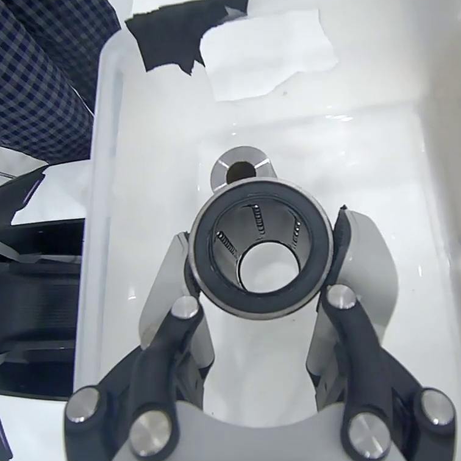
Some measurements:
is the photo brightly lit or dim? Brightly lit
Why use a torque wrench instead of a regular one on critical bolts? It lets you tighten to a set torque so the bolt isn't left too loose or overtightened.
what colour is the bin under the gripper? The bin is white.
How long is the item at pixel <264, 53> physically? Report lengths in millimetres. Maybe 70 millimeters.
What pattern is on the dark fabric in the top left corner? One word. Checked
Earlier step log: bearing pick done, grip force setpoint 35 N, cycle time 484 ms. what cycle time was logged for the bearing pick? 484 ms
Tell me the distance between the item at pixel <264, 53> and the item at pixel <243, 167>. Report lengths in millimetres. It's about 65 millimeters.
